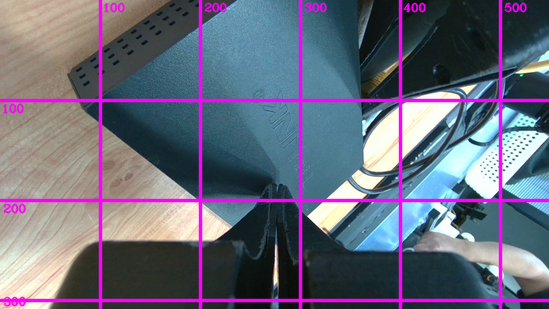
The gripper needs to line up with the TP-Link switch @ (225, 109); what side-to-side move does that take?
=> The side-to-side move that centers the gripper on the TP-Link switch @ (225, 109) is 1.9 centimetres to the left.
